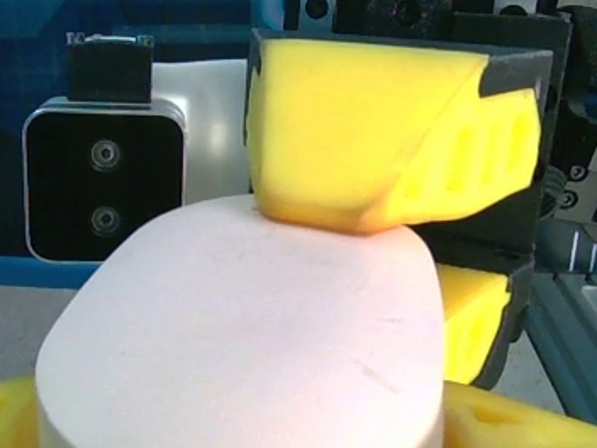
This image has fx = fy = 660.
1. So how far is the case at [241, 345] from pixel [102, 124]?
0.113 m
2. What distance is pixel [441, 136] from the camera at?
0.091 m
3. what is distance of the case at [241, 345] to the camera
0.063 m
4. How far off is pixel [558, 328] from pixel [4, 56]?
0.566 m
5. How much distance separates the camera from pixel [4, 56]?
0.617 m
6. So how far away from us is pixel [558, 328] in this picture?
0.582 m
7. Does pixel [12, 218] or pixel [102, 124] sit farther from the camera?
pixel [12, 218]
